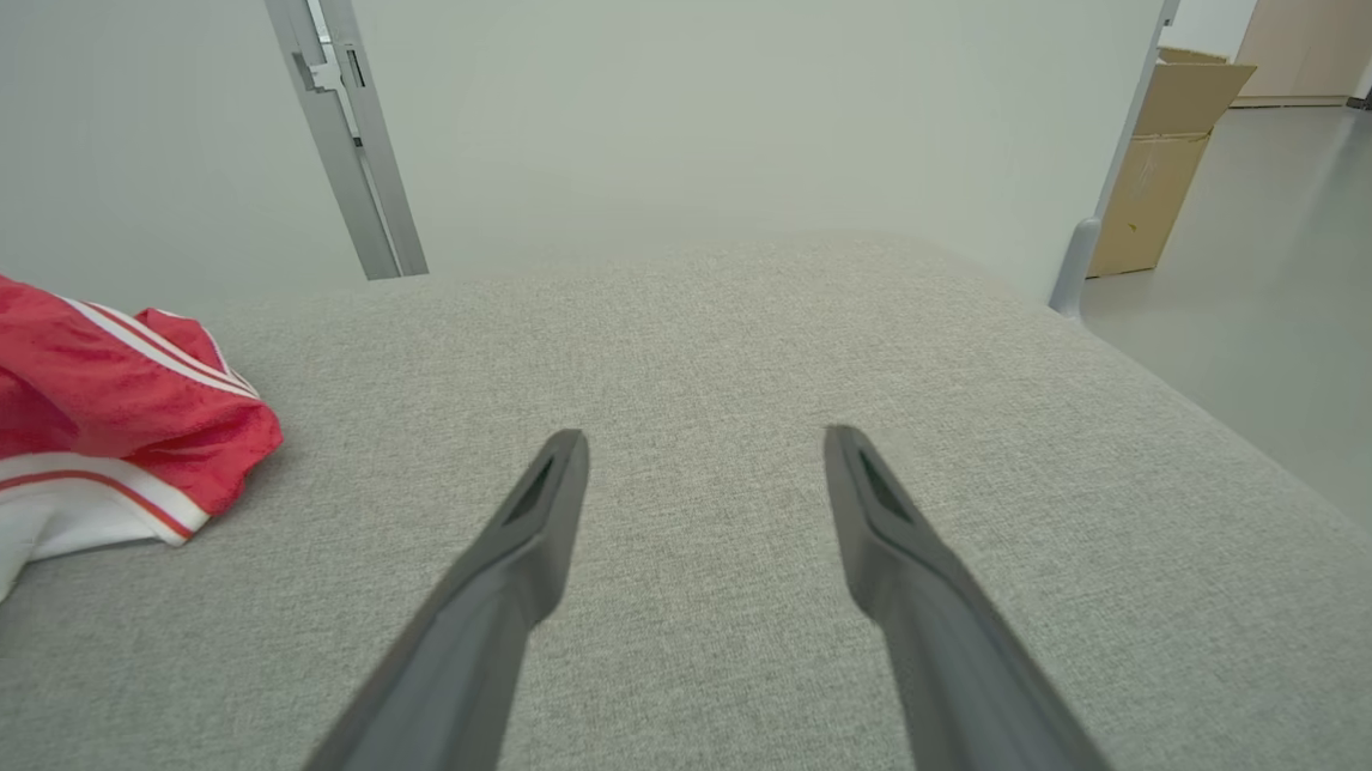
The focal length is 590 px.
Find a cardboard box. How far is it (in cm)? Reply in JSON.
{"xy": [1196, 84], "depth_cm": 117.6}
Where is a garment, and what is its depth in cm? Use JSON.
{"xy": [95, 428], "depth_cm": 21.4}
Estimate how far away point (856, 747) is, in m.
0.17
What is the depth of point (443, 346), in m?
0.34
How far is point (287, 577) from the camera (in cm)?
21.5
